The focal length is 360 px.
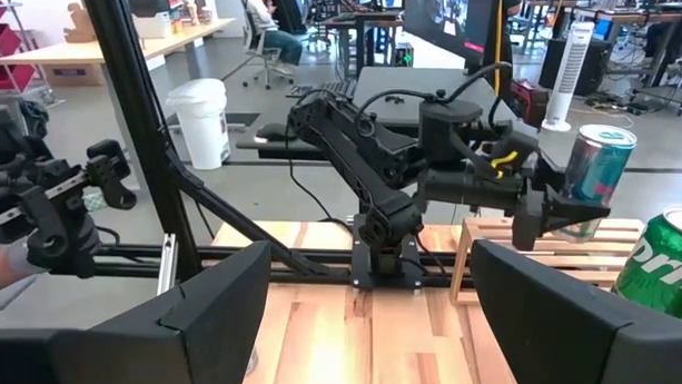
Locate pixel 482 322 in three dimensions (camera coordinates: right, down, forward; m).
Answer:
(0.226, 0.208, 0.573)

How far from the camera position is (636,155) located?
9.235 feet

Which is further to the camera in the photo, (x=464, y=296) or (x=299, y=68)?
(x=299, y=68)

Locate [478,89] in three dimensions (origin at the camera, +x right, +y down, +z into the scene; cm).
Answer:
(43.9, -32.6, 114.1)

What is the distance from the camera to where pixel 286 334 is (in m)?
0.56

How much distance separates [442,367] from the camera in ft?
1.67

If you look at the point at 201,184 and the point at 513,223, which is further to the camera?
the point at 201,184

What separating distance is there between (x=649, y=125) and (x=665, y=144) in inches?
16.27

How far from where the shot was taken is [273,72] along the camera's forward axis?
450.9 centimetres

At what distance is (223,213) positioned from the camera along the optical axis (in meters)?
0.58

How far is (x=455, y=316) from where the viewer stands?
58.3 centimetres

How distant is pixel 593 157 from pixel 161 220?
0.61m

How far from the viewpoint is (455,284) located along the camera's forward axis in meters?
0.59

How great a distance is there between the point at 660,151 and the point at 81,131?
4.92 metres

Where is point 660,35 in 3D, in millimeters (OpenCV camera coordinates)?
(3292, -1617, 3684)

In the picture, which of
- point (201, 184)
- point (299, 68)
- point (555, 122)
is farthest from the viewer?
point (299, 68)

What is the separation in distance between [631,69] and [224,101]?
4333 millimetres

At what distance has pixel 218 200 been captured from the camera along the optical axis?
1.903 feet

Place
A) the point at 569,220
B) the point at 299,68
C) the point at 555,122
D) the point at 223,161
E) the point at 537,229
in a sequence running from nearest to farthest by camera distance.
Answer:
1. the point at 537,229
2. the point at 569,220
3. the point at 223,161
4. the point at 555,122
5. the point at 299,68

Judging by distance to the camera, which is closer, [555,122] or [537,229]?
[537,229]

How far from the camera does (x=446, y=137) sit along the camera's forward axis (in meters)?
0.43

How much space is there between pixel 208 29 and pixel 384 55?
1901 mm

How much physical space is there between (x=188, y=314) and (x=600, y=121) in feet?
13.84
